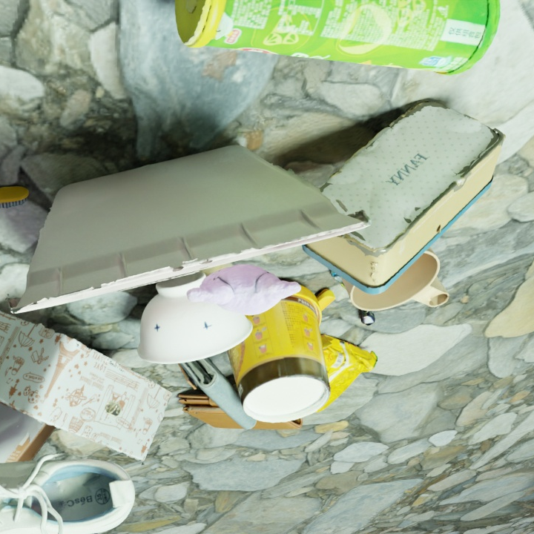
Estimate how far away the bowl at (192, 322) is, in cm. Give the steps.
Edges: (140, 325), (252, 325)
True span ≈ 11.1 cm
Span in pixels = 252 - 140 = 112 px
Focal length ≈ 680 px
Distance = focal length × true span / span in pixels = 680 × 11.1 / 112 = 67.4 cm
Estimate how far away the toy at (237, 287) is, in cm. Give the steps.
Edges: (187, 295), (300, 286)
True span ≈ 9.1 cm
Span in pixels = √((300 - 187)² + (295 - 286)²) = 113 px
Distance = focal length × true span / span in pixels = 680 × 9.1 / 113 = 54.8 cm
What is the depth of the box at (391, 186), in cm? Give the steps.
Edges: (479, 120), (330, 272)
True span ≈ 17.4 cm
Span in pixels = √((479 - 330)² + (272 - 120)²) = 213 px
Distance = focal length × true span / span in pixels = 680 × 17.4 / 213 = 55.5 cm
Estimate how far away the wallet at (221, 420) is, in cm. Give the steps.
Edges: (177, 395), (300, 427)
True span ≈ 16.5 cm
Span in pixels = √((300 - 177)² + (427 - 395)²) = 127 px
Distance = focal length × true span / span in pixels = 680 × 16.5 / 127 = 88.3 cm
